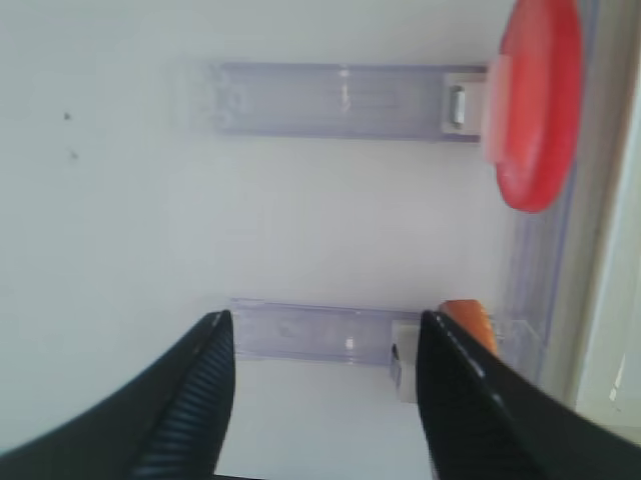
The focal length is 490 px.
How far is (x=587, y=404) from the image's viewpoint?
272 millimetres

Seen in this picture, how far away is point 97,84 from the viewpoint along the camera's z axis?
24.7cm

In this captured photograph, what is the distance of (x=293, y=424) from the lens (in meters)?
0.297

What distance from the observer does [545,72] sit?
0.151m

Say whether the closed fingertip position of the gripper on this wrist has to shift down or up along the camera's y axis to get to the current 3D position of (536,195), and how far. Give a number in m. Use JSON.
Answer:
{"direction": "up", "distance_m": 0.036}

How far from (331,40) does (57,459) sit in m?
0.205

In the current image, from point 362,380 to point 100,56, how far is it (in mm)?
220

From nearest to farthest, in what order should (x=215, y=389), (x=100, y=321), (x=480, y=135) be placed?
(x=215, y=389), (x=480, y=135), (x=100, y=321)

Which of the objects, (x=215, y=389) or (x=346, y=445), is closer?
(x=215, y=389)

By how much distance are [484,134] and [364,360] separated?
14.7cm

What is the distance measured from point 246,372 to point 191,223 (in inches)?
3.74

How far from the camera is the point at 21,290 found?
0.289 metres

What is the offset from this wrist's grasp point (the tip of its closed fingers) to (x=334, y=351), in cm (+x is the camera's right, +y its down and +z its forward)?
(0.6, 4.7, 15.6)

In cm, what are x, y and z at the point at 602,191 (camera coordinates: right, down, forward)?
(13.3, -1.3, 23.4)

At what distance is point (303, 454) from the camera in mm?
303

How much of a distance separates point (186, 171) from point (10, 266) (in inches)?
4.88

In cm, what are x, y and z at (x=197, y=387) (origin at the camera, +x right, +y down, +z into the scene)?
(-2.3, 3.1, 9.0)

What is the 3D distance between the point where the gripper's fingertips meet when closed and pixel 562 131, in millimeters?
94

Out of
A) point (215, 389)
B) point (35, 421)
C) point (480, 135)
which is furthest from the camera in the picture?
point (35, 421)

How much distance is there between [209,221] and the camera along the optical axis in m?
0.262

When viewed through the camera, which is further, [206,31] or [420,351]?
[206,31]

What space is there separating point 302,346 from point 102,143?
15.3 centimetres

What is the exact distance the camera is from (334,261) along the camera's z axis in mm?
262

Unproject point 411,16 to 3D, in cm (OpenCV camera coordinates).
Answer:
(4.0, -9.1, 22.2)

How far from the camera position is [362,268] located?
261 millimetres

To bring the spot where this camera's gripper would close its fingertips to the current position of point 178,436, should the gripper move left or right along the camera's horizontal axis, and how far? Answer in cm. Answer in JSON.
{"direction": "left", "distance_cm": 2.4}

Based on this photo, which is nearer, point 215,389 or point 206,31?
point 215,389
